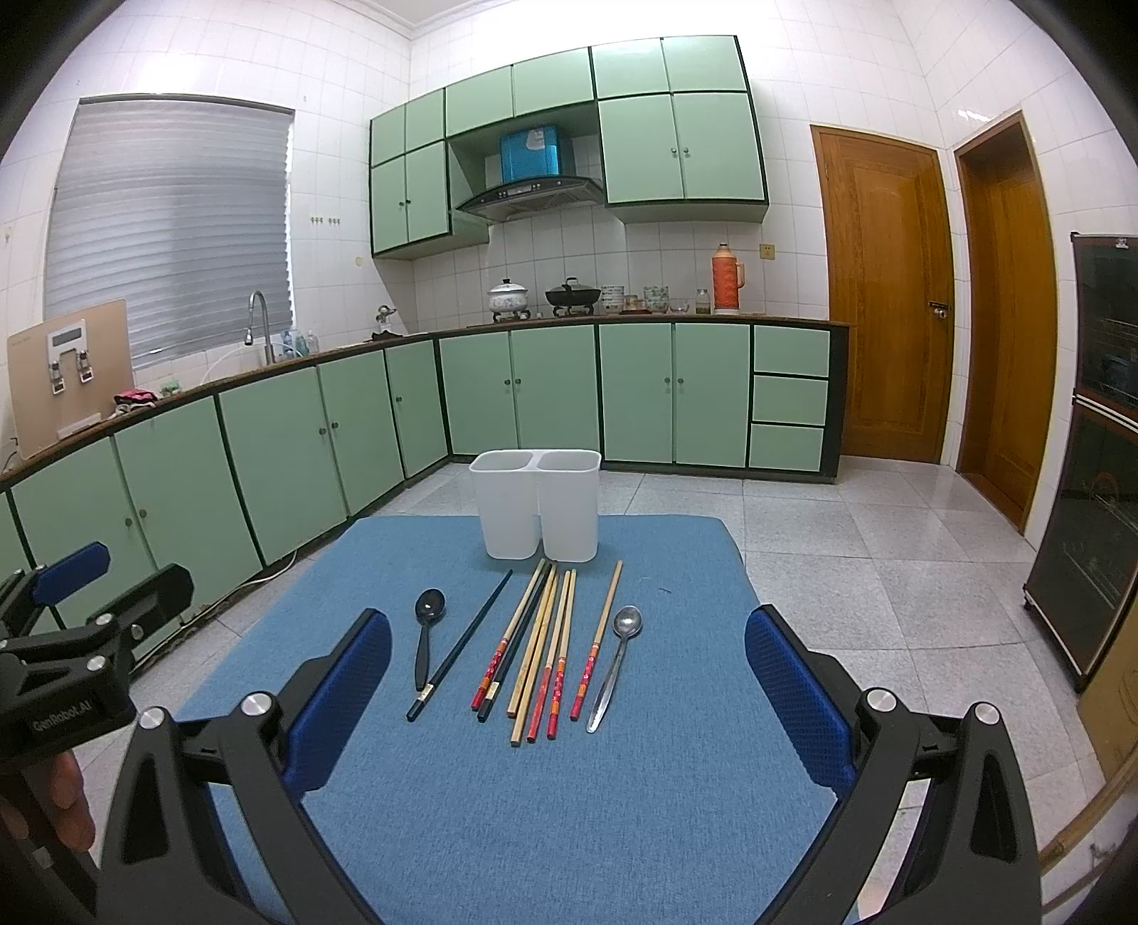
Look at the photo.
Does the white bin seen at (503,479) measure wider than 3 cm? Yes
To end up at the metal spoon seen at (626,624), should the dark chopstick seen at (440,672) be nudged left or right? right
what's the camera-frame offset from the dark chopstick seen at (440,672) to the white bin seen at (503,479) (left/right, up/down, forward/back)? In cm, please. Positive means right and down and forward. [+4.1, -17.2, +13.4]
The metal spoon seen at (626,624) is where the black spoon seen at (432,605) has to end up. Which way does it move, left or right? right
Hey, in this wrist-cam shot, is the white bin seen at (503,479) down or up from the metal spoon seen at (626,624)? up
